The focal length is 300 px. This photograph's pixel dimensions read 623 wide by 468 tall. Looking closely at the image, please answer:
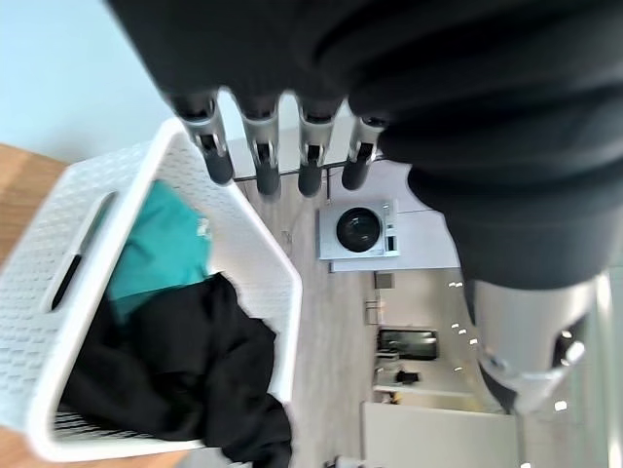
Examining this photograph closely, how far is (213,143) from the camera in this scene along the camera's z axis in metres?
0.128

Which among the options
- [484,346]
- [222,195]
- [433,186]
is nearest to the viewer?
[433,186]

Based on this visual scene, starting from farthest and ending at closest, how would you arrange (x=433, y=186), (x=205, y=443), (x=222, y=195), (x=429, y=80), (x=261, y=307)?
1. (x=261, y=307)
2. (x=222, y=195)
3. (x=205, y=443)
4. (x=433, y=186)
5. (x=429, y=80)

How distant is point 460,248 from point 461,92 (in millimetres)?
65

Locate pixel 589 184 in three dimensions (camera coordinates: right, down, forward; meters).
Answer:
(0.060, -0.015, 0.067)

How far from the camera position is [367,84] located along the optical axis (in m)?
0.061

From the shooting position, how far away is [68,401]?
231 mm

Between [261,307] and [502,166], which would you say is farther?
[261,307]

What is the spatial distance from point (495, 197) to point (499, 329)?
6.9cm

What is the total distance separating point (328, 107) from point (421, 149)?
52mm

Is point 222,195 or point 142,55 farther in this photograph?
point 222,195

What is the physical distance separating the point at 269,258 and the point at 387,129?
0.466 metres

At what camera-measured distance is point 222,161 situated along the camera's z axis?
148 millimetres

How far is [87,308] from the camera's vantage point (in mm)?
199

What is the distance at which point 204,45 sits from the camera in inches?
2.38

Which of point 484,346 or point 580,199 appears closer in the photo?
point 580,199

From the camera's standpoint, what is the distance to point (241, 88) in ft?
0.228

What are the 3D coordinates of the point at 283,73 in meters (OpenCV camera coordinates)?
(-0.007, -0.038, 0.066)

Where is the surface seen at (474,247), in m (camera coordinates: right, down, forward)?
(0.051, -0.001, 0.100)

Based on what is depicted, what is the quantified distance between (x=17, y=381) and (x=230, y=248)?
1.083ft

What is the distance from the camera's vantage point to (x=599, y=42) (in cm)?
4.3

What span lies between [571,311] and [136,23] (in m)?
0.146

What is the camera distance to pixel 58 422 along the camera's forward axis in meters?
0.225
